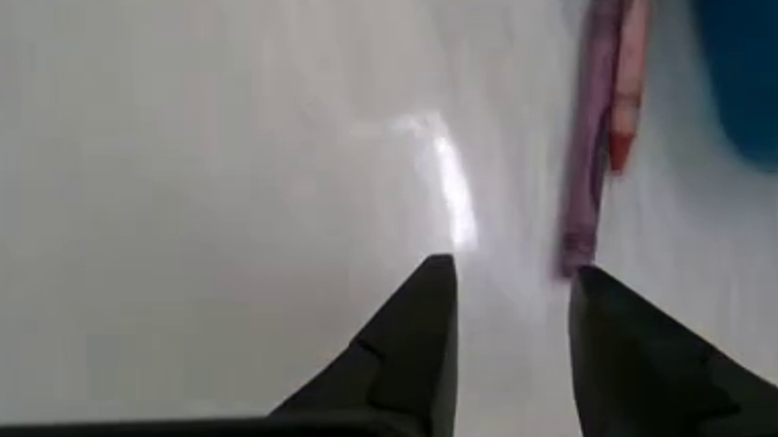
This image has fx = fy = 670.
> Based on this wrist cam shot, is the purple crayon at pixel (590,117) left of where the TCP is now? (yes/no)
No
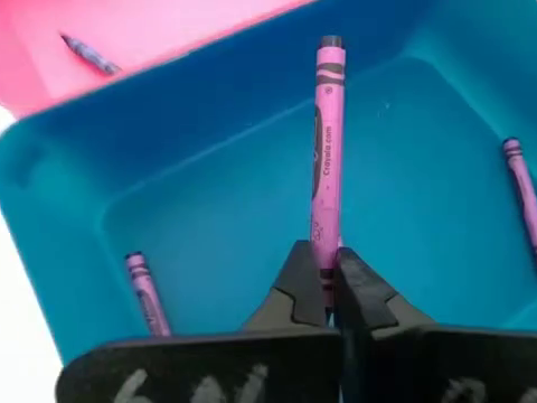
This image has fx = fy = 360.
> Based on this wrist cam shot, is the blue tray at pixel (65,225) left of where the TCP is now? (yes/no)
Yes
